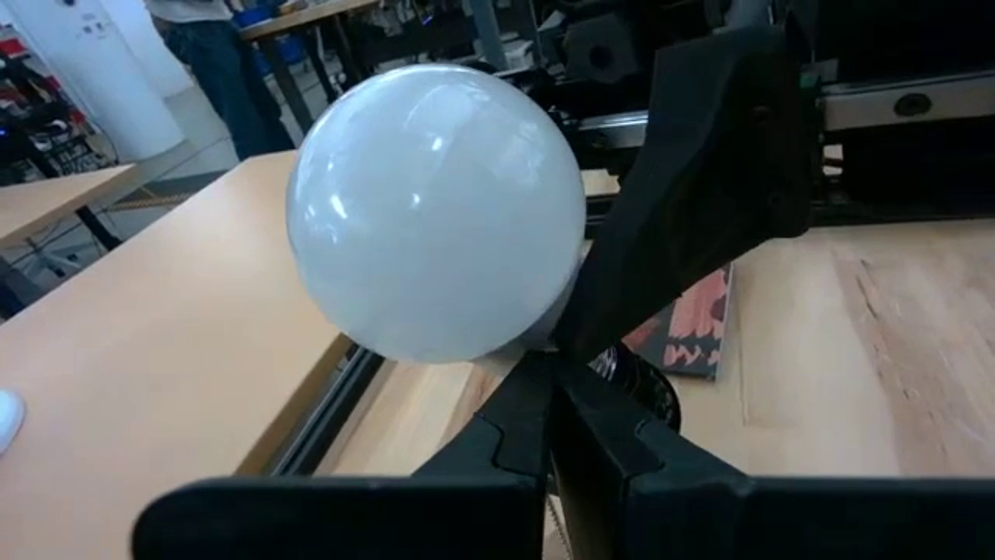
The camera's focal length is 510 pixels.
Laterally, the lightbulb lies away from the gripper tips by 0.022m to the left.
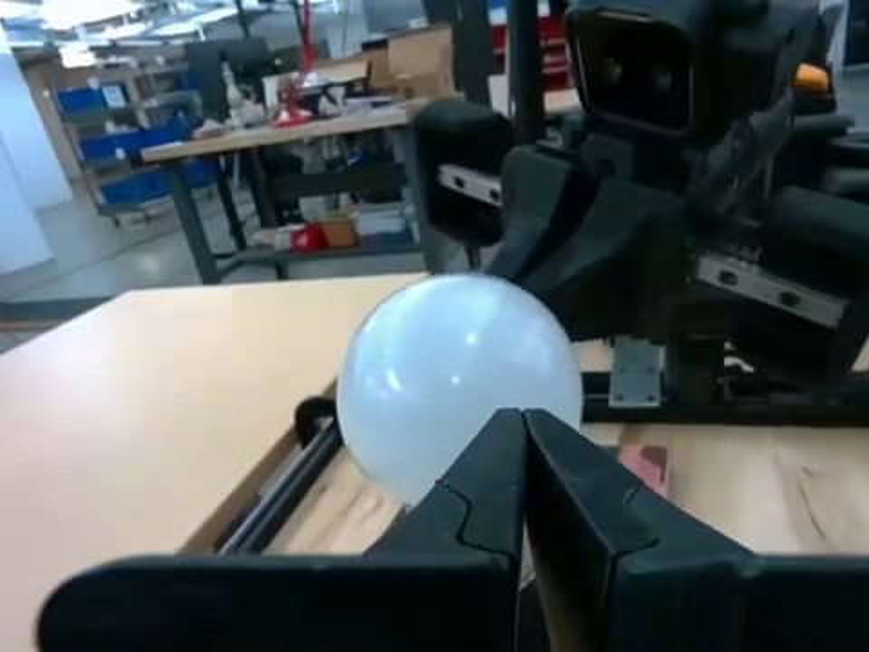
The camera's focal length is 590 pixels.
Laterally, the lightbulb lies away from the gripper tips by 0.012m to the left.
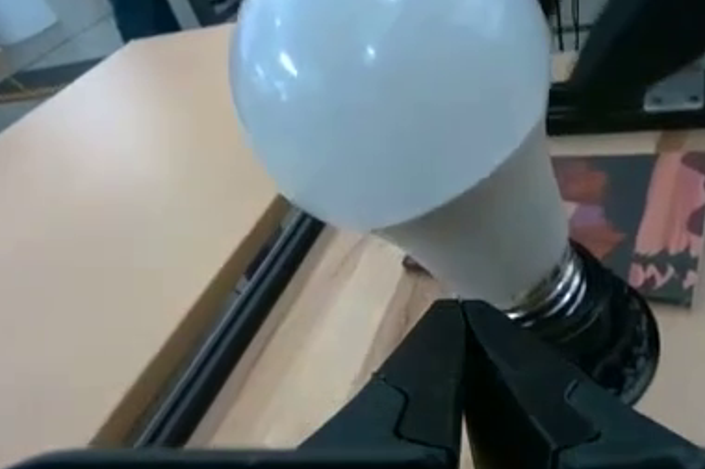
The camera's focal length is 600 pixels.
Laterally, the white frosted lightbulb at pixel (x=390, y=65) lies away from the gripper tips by 0.012m to the left.
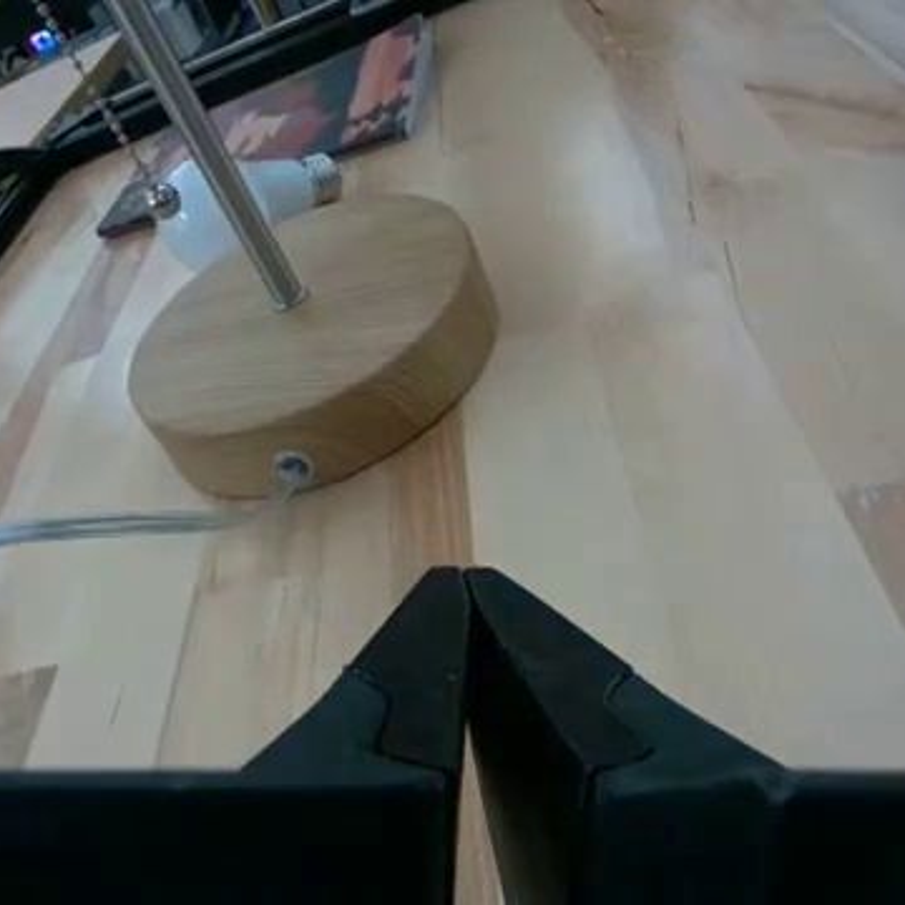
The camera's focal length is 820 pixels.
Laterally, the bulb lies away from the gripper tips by 0.061m to the left.
